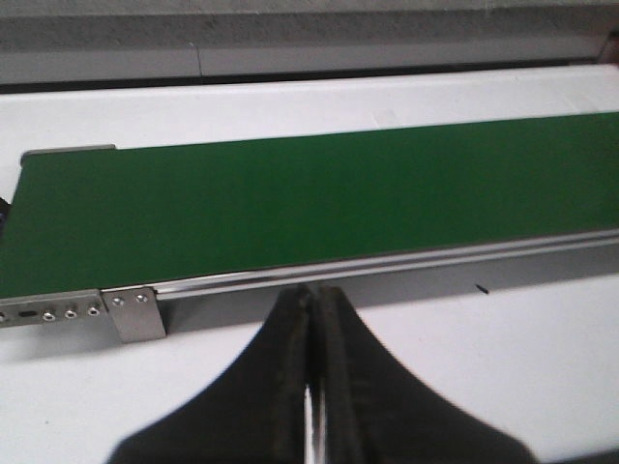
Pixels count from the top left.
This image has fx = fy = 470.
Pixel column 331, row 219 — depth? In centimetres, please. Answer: Somewhere near 38.6 cm.
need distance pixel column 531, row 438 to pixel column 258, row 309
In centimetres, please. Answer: I get 22.8 cm.
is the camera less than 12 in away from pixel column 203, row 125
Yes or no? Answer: no
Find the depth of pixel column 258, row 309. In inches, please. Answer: It's about 15.9 in away.
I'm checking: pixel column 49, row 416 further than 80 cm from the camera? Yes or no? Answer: no
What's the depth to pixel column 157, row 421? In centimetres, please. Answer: 6.3 cm.
